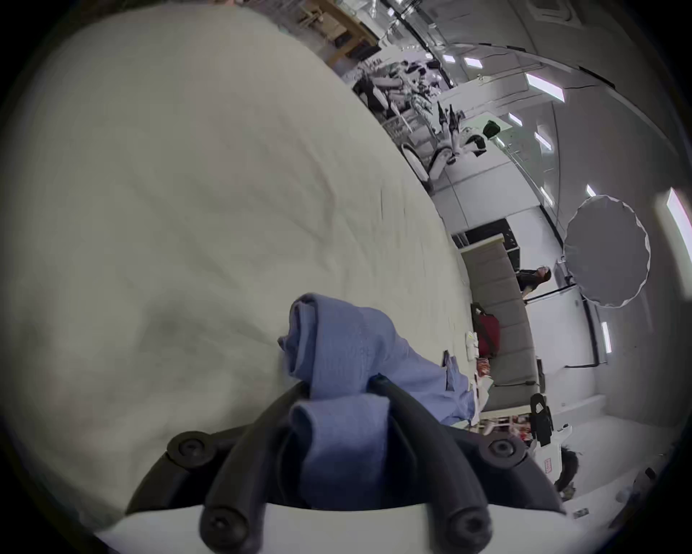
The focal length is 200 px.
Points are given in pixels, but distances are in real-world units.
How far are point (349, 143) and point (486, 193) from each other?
323.1 cm

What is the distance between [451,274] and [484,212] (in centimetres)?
249.4

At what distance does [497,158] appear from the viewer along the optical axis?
251.8 cm

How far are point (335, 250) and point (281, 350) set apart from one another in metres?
0.133

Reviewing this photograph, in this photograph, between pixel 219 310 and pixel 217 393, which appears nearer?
pixel 217 393

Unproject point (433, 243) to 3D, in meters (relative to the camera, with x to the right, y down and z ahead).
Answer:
(0.312, -0.122, 0.690)

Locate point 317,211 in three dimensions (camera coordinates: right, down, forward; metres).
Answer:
(-0.034, -0.079, 0.234)

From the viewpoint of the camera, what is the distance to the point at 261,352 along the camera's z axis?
0.134m

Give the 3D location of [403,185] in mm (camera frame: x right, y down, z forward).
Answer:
(190, -306, 621)

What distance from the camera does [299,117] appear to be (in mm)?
270

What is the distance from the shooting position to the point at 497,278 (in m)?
1.115

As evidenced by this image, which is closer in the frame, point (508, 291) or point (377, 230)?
point (377, 230)

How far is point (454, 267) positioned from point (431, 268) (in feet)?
1.584

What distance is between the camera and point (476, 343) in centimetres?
90.1

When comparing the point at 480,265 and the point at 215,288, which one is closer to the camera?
the point at 215,288

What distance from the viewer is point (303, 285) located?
0.185 meters

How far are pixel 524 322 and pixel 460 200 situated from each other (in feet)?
8.538

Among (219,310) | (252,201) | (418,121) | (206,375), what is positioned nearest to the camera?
(206,375)

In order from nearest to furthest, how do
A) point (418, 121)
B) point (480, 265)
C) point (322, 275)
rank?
point (322, 275), point (480, 265), point (418, 121)

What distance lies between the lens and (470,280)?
1.251 m

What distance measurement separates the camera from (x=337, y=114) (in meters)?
0.404

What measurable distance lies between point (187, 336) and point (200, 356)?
15mm

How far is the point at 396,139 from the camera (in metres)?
2.644
